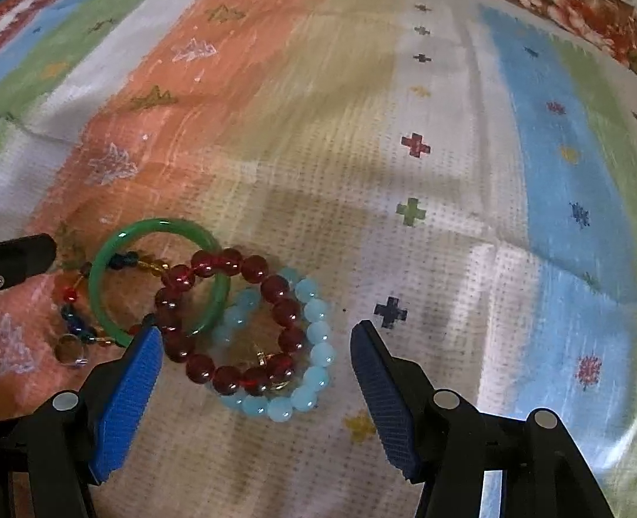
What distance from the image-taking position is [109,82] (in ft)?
0.768

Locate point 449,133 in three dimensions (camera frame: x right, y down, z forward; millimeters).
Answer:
(94, -85, 230)

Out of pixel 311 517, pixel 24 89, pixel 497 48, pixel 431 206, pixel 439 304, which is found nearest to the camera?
pixel 311 517

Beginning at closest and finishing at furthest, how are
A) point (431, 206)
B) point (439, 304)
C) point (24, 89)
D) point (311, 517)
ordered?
point (311, 517), point (439, 304), point (431, 206), point (24, 89)

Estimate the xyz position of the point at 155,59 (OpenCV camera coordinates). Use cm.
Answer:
(-13.3, -17.0, 24.9)

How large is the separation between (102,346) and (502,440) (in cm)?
17.6

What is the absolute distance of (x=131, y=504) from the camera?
0.125 m

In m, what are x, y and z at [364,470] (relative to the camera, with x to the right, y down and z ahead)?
(0.024, 0.094, 0.143)

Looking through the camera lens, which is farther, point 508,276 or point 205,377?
point 508,276

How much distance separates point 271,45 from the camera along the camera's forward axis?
0.862ft

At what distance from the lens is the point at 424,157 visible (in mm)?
217

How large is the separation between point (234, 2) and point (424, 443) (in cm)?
39.0

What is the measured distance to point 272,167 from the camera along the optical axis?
0.206 m

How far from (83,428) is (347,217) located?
160 millimetres

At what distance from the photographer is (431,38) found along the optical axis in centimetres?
29.0

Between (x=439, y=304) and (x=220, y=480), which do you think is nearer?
(x=220, y=480)

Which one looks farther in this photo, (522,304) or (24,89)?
(24,89)

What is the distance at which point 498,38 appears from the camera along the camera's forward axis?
1.035 ft

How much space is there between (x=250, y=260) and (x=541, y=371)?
0.169 meters

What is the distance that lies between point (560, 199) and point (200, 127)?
0.260 metres

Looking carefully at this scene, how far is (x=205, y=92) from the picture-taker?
0.768ft

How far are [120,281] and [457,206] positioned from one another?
195mm

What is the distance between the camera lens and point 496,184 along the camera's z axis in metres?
0.214
